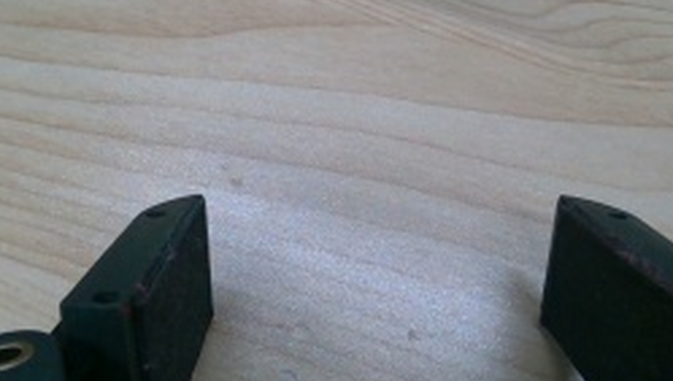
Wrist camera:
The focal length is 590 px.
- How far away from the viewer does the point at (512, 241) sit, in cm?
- 11.1 cm
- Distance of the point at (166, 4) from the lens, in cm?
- 14.5 cm
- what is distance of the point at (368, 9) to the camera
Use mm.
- 144 mm
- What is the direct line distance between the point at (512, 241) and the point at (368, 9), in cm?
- 6.8 cm
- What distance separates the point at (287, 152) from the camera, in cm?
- 12.2 cm
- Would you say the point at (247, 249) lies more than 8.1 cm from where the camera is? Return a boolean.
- true
